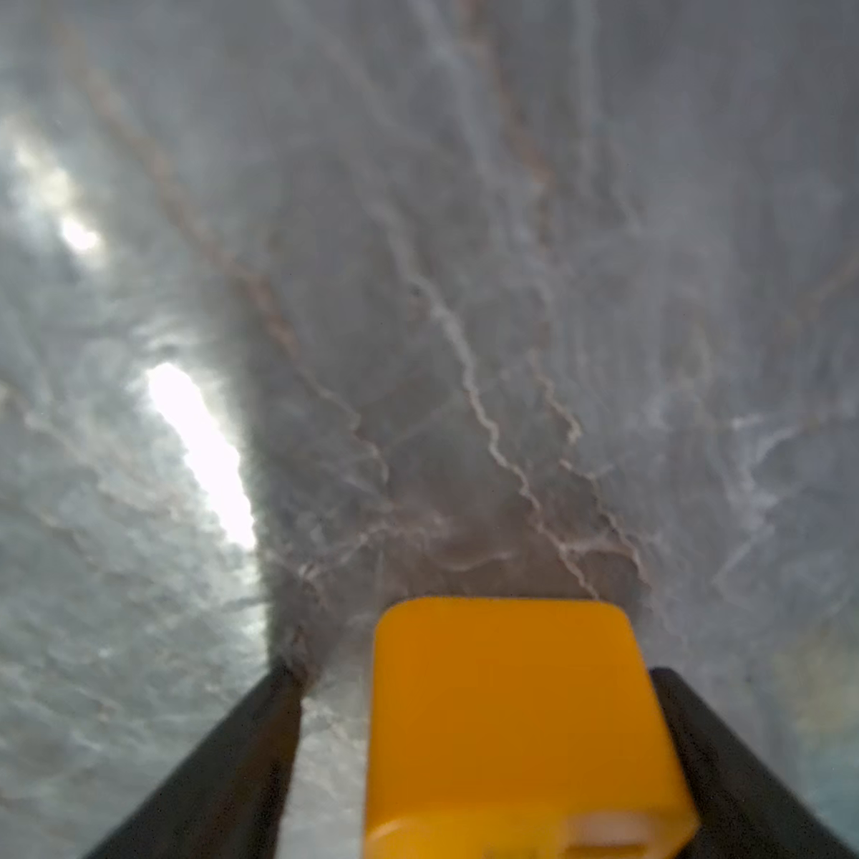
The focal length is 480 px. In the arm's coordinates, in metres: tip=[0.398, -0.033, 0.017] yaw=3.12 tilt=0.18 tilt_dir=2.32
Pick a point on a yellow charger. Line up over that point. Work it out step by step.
Yellow charger: pixel (522, 759)
Going straight down, the gripper lands at: (454, 669)
Offset right in the picture: about 0.007 m
Offset up in the picture: about 0.022 m (as if seen from straight overhead; perspective puts the point's pixel below the landing spot)
Picture right, in the arm's axes = (cos(yaw), sin(yaw)) = (cos(3.12), sin(3.12)) = (-1.000, 0.022)
Picture up, in the arm's axes = (-sin(yaw), cos(yaw)) = (-0.022, -1.000)
Move = offset right * picture right + offset up * picture up = 0.007 * (-1.000, 0.022) + 0.022 * (-0.022, -1.000) = (-0.007, -0.022) m
Goal = tip + move = (0.398, -0.033) + (-0.007, -0.022) = (0.391, -0.055) m
Length of the move = sqrt((-0.007)^2 + (-0.022)^2) = 0.023 m
Lined up before moving (within 0.02 m)? 0.023 >= 0.02, so no
